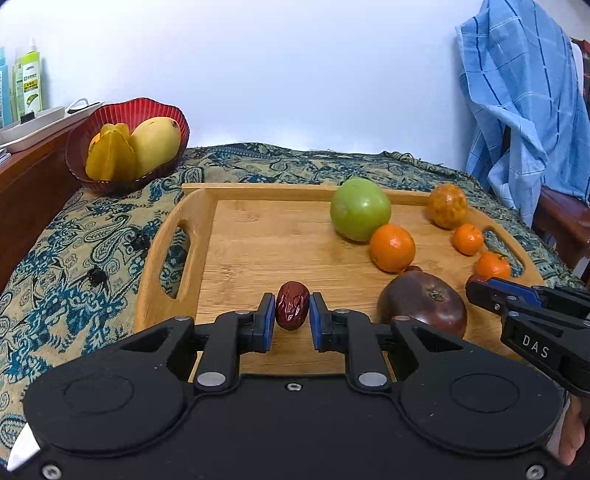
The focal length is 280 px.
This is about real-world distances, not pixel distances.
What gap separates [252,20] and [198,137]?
11.77 inches

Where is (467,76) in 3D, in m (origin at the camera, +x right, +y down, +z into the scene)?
(0.443, -0.397, 0.513)

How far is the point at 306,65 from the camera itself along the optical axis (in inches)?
21.13

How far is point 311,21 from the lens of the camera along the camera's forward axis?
1.563ft

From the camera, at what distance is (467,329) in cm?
18.7

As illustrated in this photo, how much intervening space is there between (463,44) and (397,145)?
35.5 centimetres

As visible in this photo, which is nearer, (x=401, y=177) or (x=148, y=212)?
(x=148, y=212)

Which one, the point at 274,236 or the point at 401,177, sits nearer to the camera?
the point at 274,236

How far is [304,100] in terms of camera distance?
0.583 metres

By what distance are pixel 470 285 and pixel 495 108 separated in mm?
568

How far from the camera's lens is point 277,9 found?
1.477ft

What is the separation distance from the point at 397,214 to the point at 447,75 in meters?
0.555

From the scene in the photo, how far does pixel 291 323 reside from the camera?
0.138 m

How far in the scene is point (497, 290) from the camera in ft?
0.523

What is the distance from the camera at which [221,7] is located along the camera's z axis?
42.9 cm

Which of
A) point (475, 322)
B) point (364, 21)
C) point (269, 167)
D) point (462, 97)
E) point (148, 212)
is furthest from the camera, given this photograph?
point (462, 97)

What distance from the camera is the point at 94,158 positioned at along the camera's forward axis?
294 mm

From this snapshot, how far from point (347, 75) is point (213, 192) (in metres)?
0.463

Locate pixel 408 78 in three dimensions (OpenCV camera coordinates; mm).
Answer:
(290, -389, 572)

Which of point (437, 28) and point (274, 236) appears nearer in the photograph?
point (274, 236)

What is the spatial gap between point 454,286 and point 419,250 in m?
0.057

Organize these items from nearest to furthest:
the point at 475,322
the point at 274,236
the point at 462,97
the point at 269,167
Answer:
the point at 475,322 < the point at 274,236 < the point at 269,167 < the point at 462,97

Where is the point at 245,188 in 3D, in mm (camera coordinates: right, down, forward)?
(-55, -51, 310)
